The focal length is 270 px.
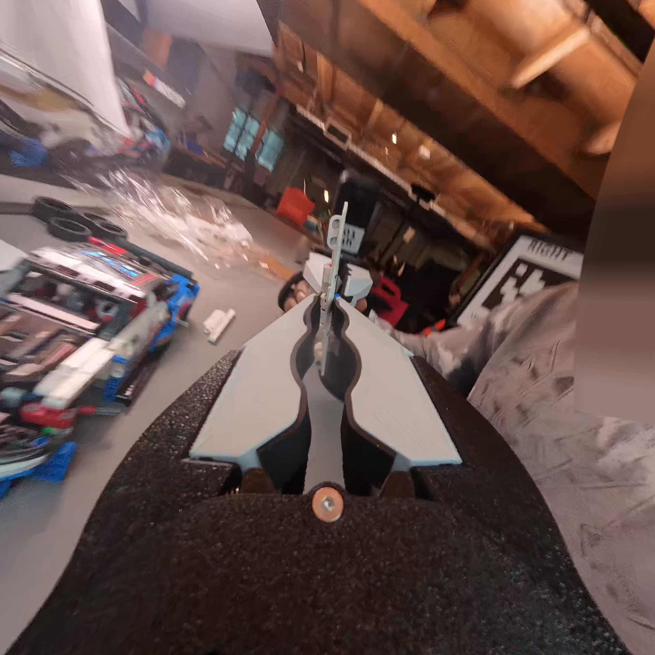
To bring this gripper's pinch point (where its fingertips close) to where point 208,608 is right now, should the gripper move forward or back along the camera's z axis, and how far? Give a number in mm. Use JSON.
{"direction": "back", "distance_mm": 113}

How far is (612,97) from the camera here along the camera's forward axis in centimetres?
287.8

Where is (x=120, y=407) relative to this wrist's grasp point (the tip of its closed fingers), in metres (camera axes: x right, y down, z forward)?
(-0.160, 0.076, 0.059)

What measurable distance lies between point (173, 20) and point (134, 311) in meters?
0.612

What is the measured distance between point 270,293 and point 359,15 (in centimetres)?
418.4

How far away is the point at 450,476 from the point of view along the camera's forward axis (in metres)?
0.060

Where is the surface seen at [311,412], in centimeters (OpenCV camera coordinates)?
(-2.0, 10.5, 33.7)

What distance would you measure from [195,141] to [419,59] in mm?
2784

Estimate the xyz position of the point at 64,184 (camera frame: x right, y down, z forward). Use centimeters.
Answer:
(-46.7, -25.5, 48.9)

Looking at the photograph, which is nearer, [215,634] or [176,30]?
[215,634]

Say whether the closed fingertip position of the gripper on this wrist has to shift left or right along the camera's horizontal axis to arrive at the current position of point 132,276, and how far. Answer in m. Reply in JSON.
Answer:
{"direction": "left", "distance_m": 0.170}

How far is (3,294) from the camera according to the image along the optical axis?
17.8 cm

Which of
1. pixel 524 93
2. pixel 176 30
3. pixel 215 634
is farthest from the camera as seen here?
pixel 524 93

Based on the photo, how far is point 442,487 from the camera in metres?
0.058

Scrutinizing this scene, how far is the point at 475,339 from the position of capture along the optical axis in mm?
391

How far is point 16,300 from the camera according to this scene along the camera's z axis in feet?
0.585

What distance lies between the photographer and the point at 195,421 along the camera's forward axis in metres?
0.072

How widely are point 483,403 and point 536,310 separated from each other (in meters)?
0.130

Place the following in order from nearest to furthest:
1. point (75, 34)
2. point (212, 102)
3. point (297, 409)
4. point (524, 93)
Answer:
point (297, 409) → point (75, 34) → point (524, 93) → point (212, 102)

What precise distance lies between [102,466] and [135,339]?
90 mm

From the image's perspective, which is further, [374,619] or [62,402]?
[62,402]

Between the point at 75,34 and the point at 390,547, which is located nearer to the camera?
the point at 390,547

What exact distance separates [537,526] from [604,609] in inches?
7.80

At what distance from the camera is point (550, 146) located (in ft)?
11.304

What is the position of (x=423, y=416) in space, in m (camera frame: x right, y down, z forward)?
(0.026, 0.024, 0.074)

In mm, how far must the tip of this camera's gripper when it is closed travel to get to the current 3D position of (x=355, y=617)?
126

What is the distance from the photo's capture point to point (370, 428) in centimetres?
7.0
